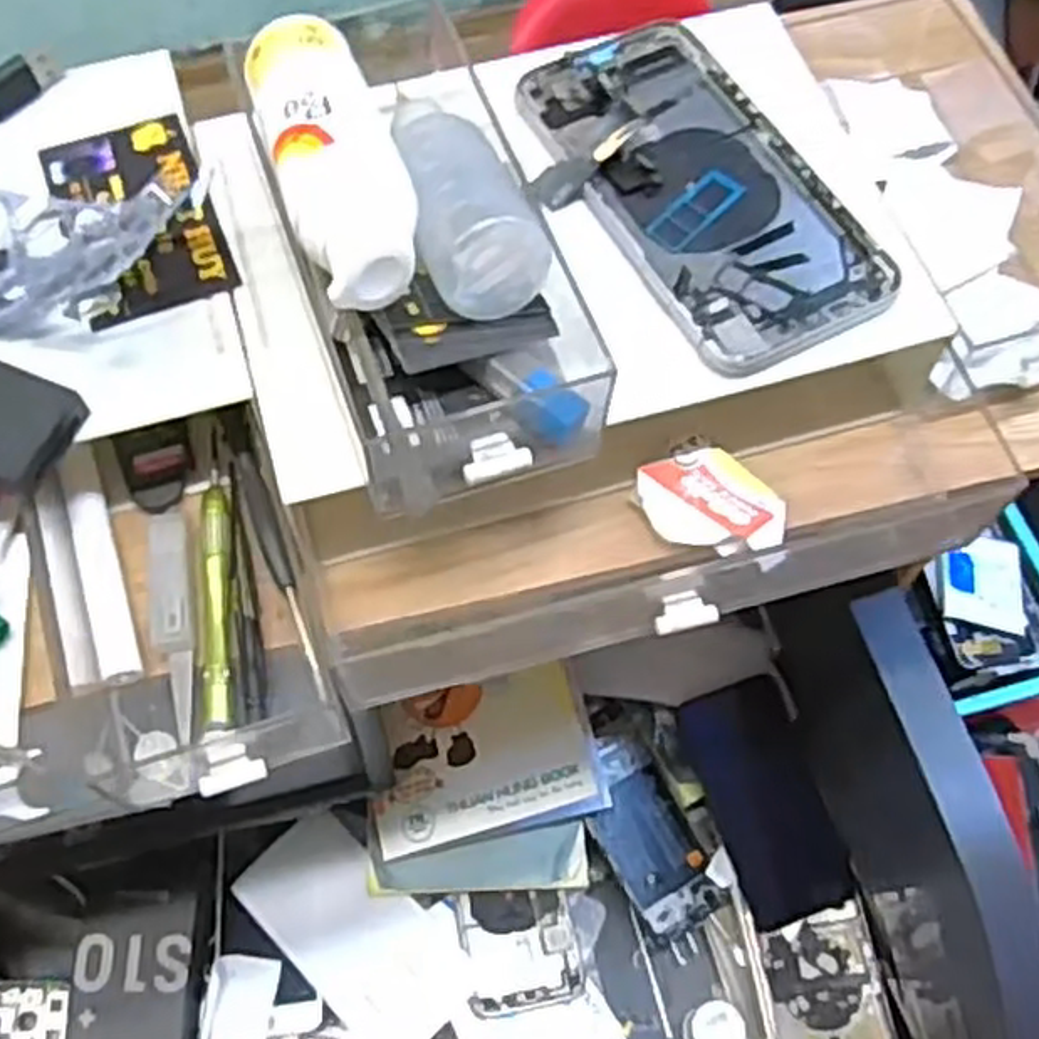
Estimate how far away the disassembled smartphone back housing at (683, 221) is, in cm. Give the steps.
Endpoints: (554, 56), (815, 348)
Real size: about 13.6 cm
Size in pixels = sqrt((815 - 554)^2 + (348 - 56)^2) = 392 px
Focal length: about 1070 px
Depth = focal length * real size / size in pixels = 1070 * 13.6 / 392 = 37.1 cm
